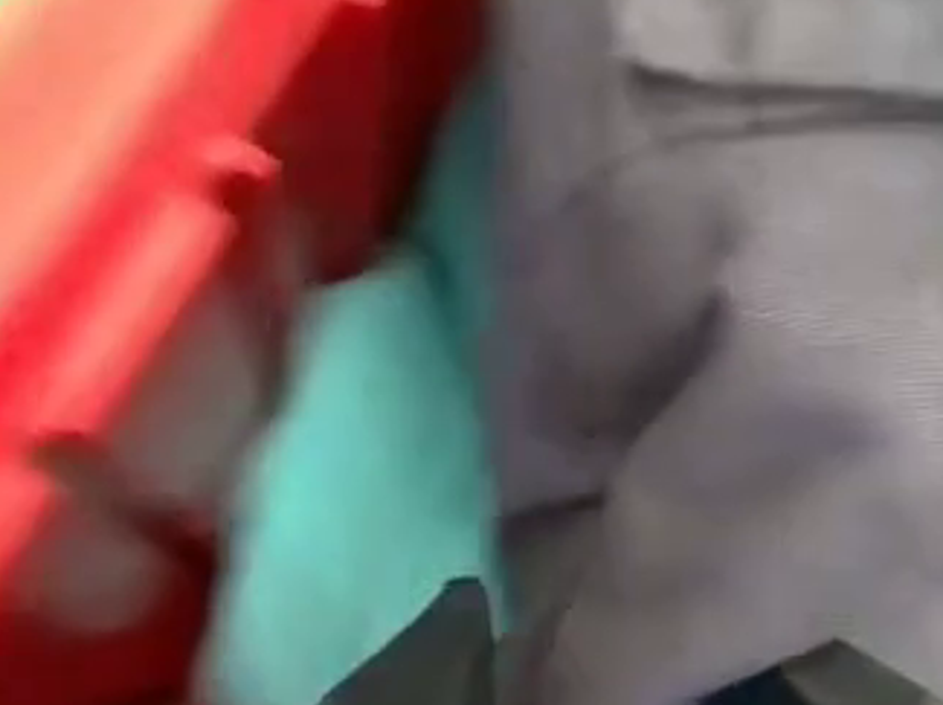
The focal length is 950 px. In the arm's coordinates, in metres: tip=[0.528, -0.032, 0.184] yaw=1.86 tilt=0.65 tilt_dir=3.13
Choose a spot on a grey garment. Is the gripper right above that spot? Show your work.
Grey garment: at (619, 599)
Where the gripper would land: (590, 645)
Gap right in the image ≈ -0.004 m
Gap up in the image ≈ 0.002 m
Image right, in the arm's axes = (cos(yaw), sin(yaw)) = (cos(1.86), sin(1.86)) = (-0.285, 0.958)
Image up, in the arm's axes = (-sin(yaw), cos(yaw)) = (-0.958, -0.285)
Move = gap right × image right + gap up × image up = -0.004 × (-0.285, 0.958) + 0.002 × (-0.958, -0.285) = (-0.001, -0.004) m
New position = tip + move = (0.528, -0.032) + (-0.001, -0.004) = (0.527, -0.036) m
Distance to move = √((-0.001)² + (-0.004)²) = 0.004 m
Lined up (within 0.02 m)? 0.004 < 0.02, so yes
